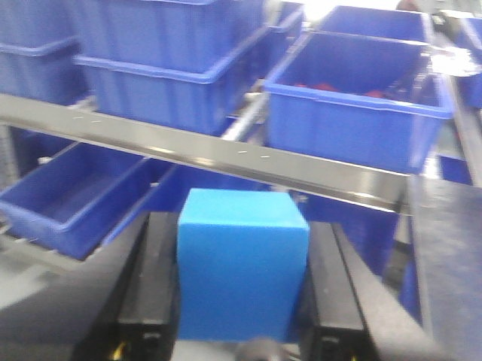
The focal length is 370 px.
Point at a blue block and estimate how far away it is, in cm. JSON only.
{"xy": [242, 266], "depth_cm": 9.9}
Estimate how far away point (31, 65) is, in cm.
87.7
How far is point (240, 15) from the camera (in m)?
0.966
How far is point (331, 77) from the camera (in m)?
1.133
